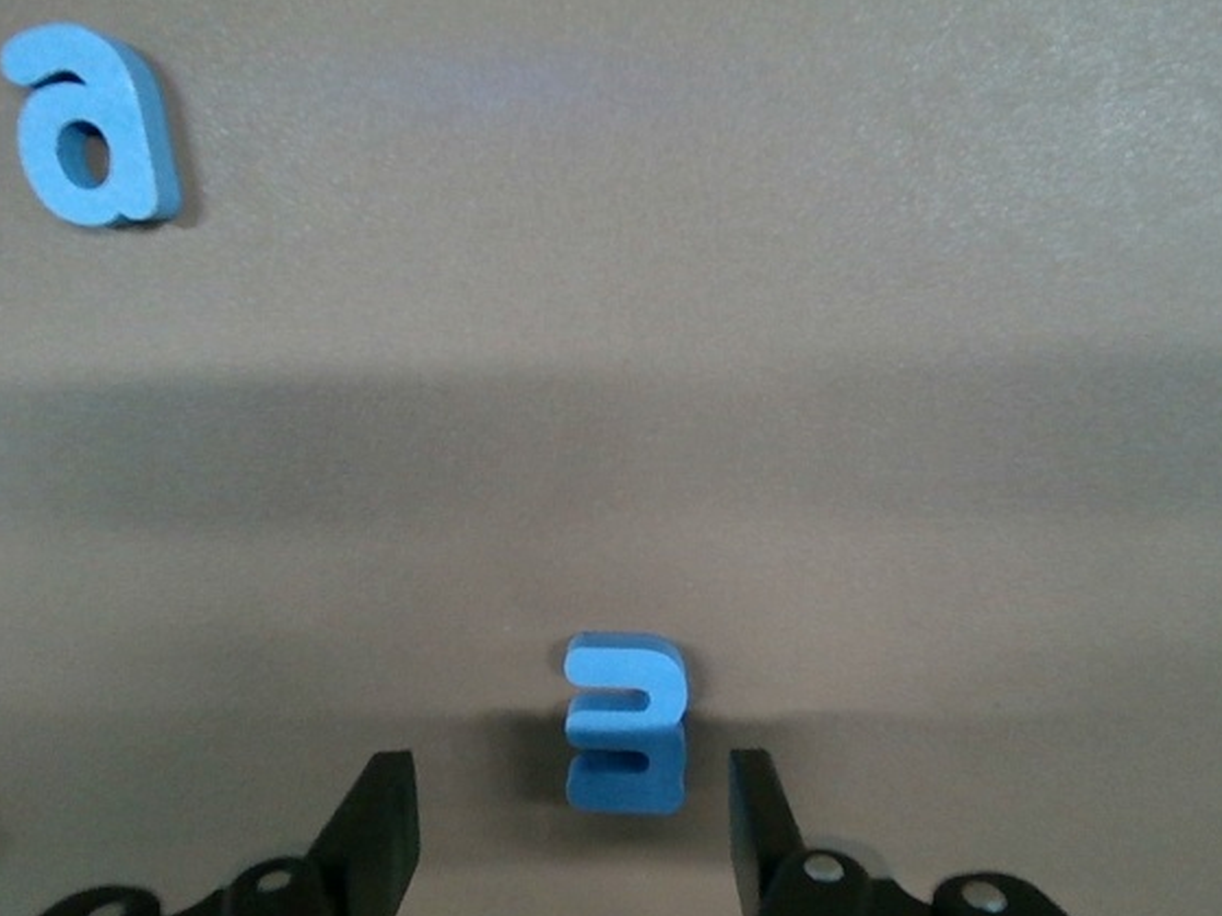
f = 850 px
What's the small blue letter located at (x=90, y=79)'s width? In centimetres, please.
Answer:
2.6 cm
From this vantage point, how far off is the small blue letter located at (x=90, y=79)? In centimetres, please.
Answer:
14.7 cm
